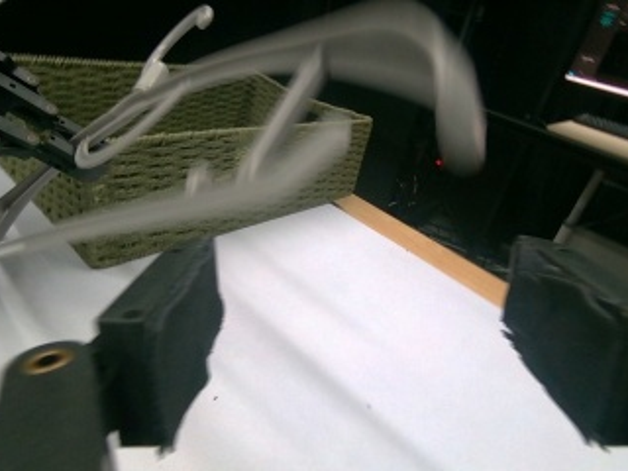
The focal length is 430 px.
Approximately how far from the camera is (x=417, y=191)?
2.054 m

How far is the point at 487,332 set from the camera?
42.8 cm

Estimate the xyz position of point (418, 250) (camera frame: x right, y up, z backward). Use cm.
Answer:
(14.2, -2.0, -57.2)

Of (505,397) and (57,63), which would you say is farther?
(57,63)

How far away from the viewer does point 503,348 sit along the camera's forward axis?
411 millimetres

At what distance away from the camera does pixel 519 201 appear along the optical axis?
1.671m

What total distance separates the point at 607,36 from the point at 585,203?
1.824 feet

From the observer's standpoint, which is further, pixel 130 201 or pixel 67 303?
pixel 130 201

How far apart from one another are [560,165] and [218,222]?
58.09 inches

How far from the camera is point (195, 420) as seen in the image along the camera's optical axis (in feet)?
0.925

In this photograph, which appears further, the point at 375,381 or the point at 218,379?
the point at 375,381

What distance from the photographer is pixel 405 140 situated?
1.637m

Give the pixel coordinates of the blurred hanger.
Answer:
(379, 38)

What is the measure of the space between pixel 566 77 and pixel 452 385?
1.520 metres

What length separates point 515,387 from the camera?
369 mm

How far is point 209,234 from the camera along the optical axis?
0.468 meters

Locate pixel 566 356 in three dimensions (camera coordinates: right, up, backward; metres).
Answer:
(0.047, -0.022, -0.077)

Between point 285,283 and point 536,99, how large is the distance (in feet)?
5.192
